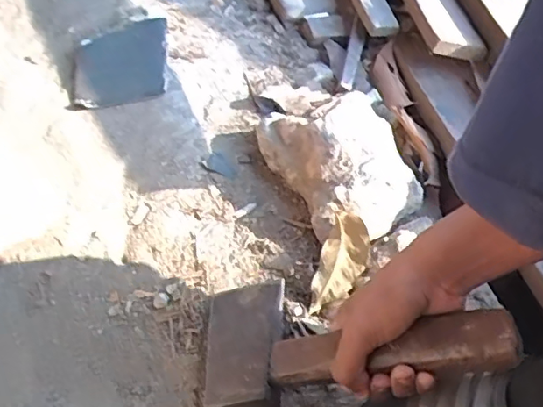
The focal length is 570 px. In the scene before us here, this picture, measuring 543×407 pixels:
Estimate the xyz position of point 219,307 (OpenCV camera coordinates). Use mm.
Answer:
(-45, 90, 494)

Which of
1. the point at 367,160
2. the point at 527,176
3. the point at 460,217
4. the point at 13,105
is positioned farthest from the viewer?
the point at 13,105

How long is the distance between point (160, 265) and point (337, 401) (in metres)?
0.202

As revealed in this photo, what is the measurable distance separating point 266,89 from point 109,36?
206mm

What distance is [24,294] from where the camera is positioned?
1.695 ft

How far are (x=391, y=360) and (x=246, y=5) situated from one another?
1.744ft

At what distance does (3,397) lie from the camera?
454mm

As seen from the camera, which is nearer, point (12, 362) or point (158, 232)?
point (12, 362)

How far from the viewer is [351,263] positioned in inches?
19.92

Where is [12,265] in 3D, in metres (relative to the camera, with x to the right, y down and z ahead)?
(-0.245, 0.059, 0.537)

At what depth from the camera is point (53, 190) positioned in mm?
582

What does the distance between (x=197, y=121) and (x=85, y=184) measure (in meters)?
0.141

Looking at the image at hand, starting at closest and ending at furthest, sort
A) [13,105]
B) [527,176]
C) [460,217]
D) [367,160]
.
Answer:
1. [527,176]
2. [460,217]
3. [367,160]
4. [13,105]

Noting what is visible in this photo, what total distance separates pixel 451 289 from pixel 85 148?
0.421 m

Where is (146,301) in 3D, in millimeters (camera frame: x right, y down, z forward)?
(-112, 88, 510)

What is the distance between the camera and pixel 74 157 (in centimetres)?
61.2

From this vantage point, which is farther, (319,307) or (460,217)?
(319,307)

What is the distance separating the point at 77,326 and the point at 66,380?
4.8 cm

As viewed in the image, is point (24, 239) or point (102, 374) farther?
point (24, 239)

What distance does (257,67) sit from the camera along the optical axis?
692 mm

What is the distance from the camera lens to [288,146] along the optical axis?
1.882 feet

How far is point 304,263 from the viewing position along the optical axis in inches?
20.64

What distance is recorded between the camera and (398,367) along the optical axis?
376mm
